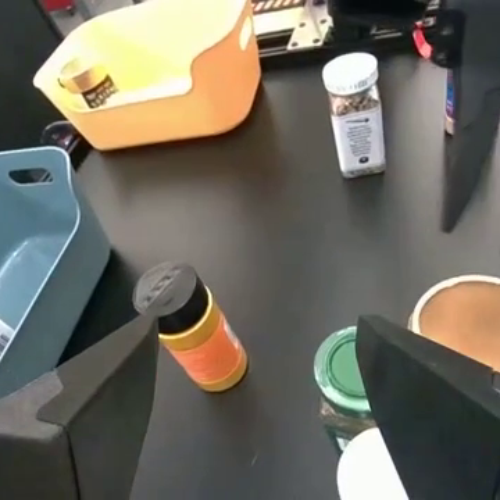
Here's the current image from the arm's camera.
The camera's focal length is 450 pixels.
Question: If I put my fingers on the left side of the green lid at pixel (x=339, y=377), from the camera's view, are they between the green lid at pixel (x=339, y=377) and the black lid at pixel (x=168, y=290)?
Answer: Yes.

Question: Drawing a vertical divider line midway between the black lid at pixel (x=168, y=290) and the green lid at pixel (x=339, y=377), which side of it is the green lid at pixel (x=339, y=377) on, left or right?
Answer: Right.

